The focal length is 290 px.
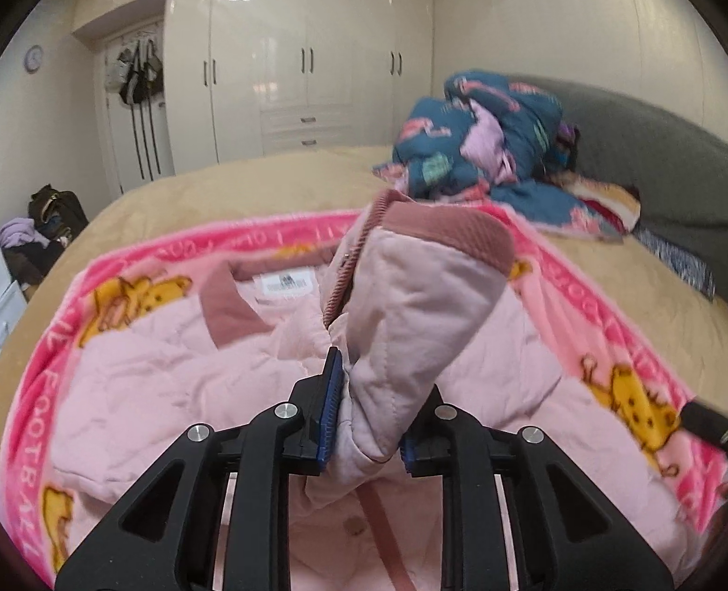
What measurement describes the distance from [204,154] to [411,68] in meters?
1.987

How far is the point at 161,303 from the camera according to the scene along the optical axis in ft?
1.217

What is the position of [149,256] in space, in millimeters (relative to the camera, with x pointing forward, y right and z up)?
(439, -412, 71)

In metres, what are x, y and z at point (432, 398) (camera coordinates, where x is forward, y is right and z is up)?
(0.084, 0.021, -0.032)

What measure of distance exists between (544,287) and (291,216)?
53.1cm

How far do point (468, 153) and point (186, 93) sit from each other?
7.196 ft

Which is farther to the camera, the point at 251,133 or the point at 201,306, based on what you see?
the point at 251,133

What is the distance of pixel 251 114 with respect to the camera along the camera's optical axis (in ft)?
6.080

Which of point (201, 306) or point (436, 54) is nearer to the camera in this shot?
point (201, 306)

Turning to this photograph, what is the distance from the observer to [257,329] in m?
0.302

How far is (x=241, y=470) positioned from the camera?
0.053 m

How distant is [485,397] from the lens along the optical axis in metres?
0.226

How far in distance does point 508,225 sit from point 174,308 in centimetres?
70.3

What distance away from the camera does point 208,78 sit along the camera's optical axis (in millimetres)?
1513

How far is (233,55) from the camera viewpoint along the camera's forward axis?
147.4 centimetres

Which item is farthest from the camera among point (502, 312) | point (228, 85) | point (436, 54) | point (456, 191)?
point (436, 54)

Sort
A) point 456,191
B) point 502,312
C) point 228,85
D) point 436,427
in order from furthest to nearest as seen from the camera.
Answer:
point 228,85, point 456,191, point 502,312, point 436,427

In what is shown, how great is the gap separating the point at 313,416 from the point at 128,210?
117.8 centimetres

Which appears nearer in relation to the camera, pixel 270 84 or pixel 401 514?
pixel 401 514

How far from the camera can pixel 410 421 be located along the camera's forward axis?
0.239 feet

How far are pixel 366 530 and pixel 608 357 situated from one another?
1.244 ft

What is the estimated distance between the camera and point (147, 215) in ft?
2.379

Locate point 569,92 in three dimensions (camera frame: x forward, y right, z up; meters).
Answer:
(0.932, 1.086, 1.059)
